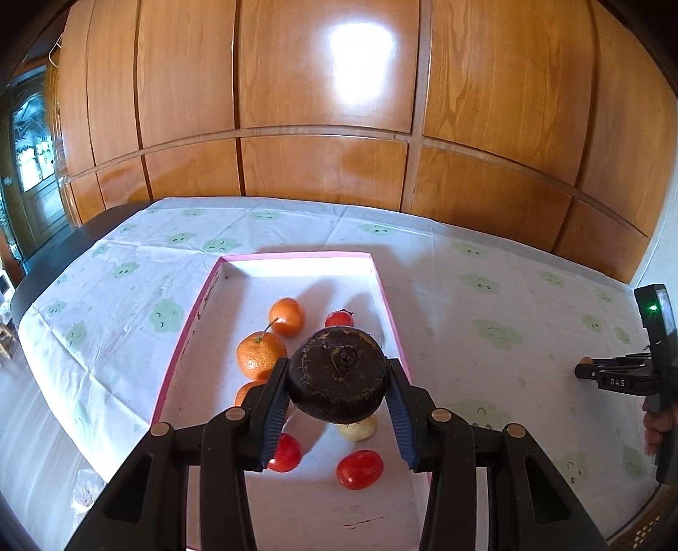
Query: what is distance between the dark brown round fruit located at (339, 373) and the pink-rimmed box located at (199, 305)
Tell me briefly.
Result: Straight line: 19.7 cm.
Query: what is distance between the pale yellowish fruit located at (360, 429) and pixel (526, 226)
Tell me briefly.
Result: Straight line: 54.5 cm.
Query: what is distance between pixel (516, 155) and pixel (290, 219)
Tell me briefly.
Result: Straight line: 46.0 cm.
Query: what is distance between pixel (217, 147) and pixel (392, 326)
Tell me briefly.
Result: Straight line: 57.7 cm.
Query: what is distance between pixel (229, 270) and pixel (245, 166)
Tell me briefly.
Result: Straight line: 35.2 cm.
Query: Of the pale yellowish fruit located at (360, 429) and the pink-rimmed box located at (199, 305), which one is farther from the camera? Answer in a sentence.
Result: I think the pink-rimmed box.
